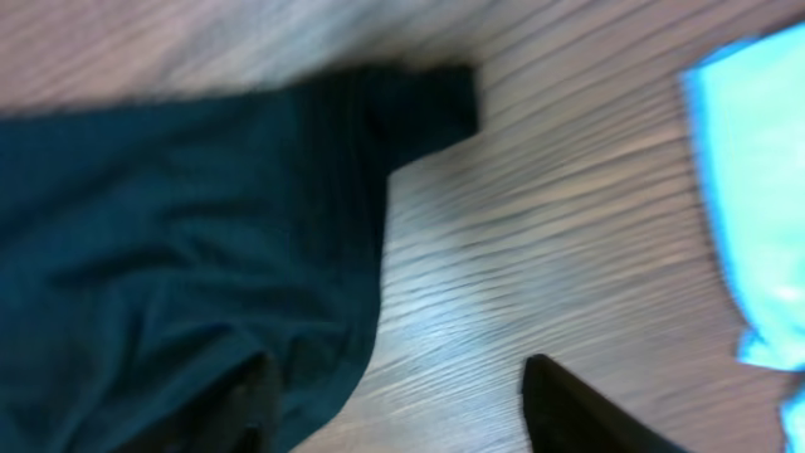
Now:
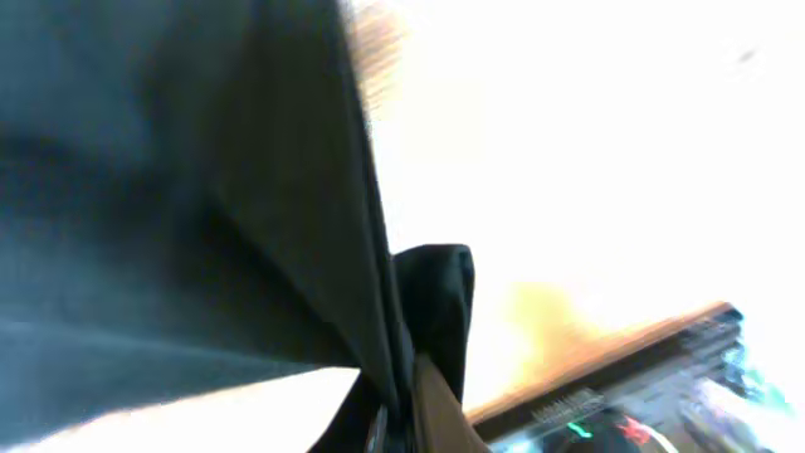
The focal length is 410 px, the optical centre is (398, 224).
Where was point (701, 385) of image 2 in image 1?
out of view
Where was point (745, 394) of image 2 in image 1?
out of view
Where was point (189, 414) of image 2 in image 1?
out of view
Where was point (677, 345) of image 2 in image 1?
out of view
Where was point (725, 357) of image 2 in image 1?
out of view
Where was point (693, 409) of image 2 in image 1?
out of view
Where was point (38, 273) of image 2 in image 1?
out of view
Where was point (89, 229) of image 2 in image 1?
out of view
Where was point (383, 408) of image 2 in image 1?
on the gripper
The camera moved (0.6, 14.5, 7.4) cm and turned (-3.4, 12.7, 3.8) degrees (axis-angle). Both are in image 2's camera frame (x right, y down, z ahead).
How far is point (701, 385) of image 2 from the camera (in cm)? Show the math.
In image 1: out of view, so can't triangulate
Depth ≈ 31.2 cm
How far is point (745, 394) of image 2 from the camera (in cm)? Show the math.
In image 1: out of view, so can't triangulate
Depth ≈ 32.0 cm
